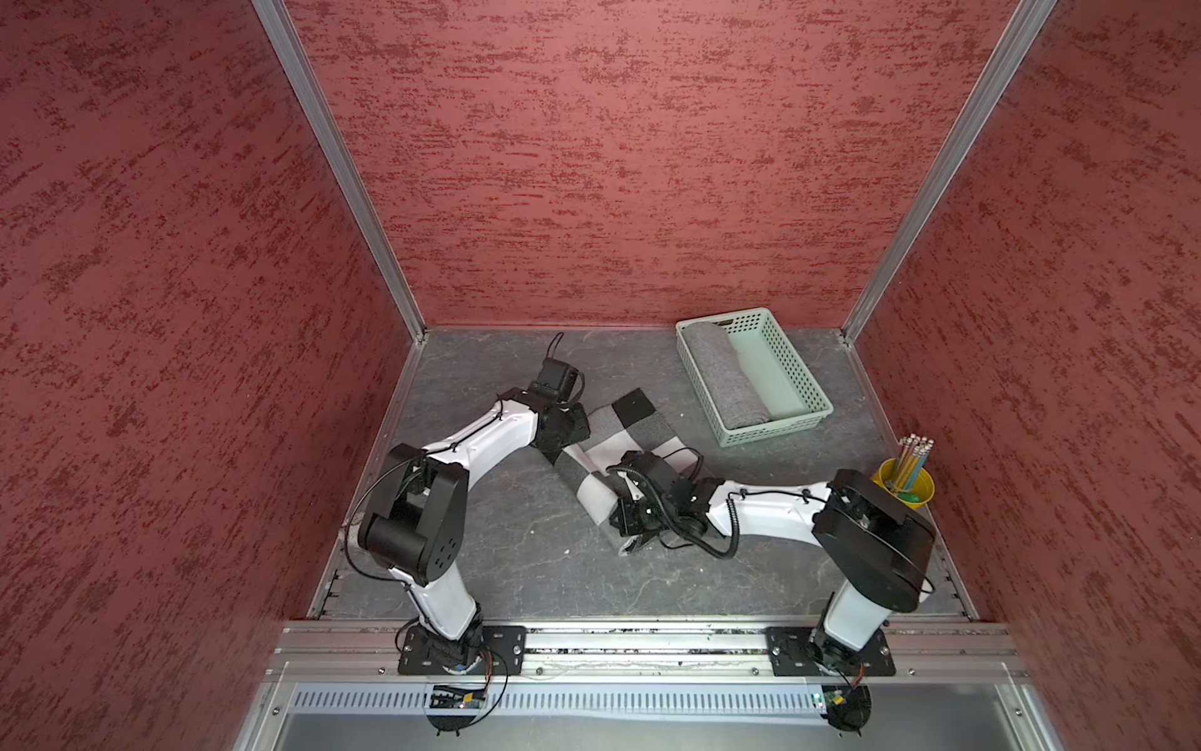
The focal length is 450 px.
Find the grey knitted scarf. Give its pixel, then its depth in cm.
(712, 346), 108.8 cm
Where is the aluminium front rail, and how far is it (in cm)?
(371, 651), 76.9 cm
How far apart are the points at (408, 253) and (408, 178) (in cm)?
19.9
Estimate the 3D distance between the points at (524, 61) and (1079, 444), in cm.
104.8
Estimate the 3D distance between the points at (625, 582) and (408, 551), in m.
0.471
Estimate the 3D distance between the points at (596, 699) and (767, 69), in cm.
107.9
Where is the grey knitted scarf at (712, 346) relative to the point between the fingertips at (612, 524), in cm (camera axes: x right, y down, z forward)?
23.9, -35.6, 21.1
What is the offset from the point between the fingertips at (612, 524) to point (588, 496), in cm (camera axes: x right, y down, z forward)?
-4.8, -5.1, 0.8
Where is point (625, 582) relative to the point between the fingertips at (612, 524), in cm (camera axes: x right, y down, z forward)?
2.4, 9.2, -4.8
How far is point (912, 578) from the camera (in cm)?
46.0
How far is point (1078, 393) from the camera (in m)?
0.661
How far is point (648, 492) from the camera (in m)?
0.690
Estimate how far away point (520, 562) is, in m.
0.851
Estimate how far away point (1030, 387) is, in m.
0.735
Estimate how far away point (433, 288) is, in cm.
117.1
